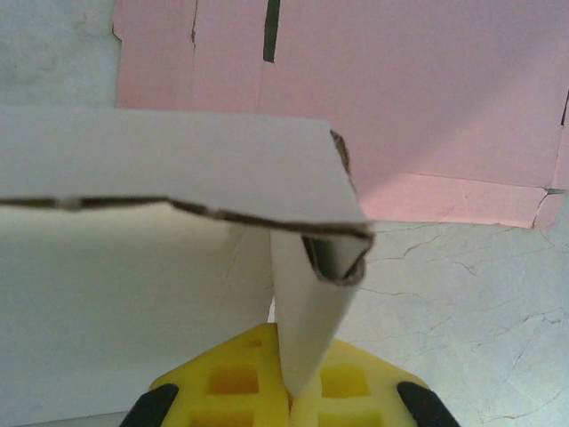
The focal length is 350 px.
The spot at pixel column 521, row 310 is 0 centimeters above the table.
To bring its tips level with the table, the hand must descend 8 centimeters.
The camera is 16 centimeters above the table.
